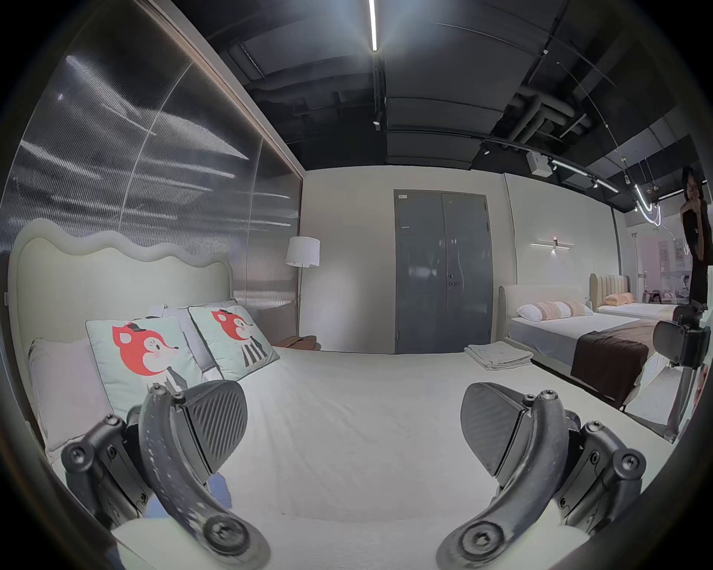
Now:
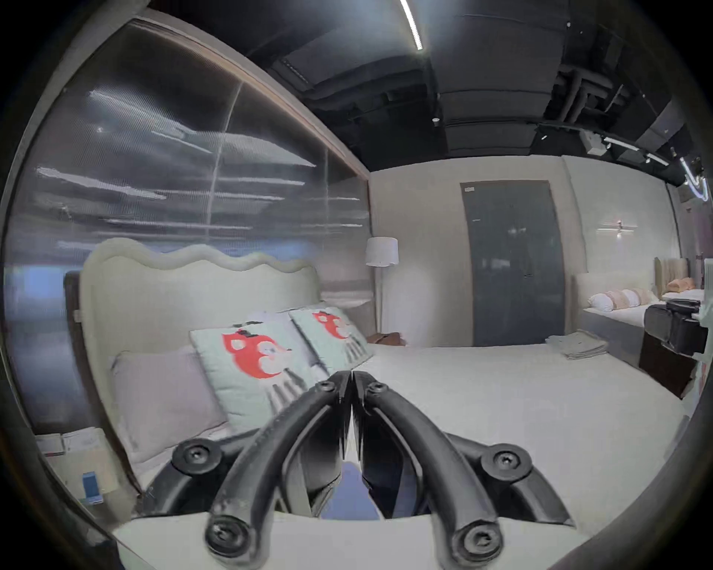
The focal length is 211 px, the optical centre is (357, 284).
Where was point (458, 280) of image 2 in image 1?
[382, 286]
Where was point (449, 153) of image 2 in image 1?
[387, 159]
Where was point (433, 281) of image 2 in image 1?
[356, 285]
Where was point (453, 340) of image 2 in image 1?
[370, 345]
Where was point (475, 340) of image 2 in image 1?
[396, 346]
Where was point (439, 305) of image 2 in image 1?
[362, 309]
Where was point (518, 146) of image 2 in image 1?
[459, 160]
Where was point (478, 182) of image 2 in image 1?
[412, 190]
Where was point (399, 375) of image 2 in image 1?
[295, 382]
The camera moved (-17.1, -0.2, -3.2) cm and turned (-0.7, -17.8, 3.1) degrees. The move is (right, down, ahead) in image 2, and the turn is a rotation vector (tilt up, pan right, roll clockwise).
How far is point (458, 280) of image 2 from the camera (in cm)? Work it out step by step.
In image 1: (382, 286)
Lens distortion: too large to triangulate
Depth by eye ≈ 262.8 cm
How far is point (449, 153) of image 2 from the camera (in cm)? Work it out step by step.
In image 1: (387, 159)
Lens distortion: too large to triangulate
Depth by eye ≈ 249.4 cm
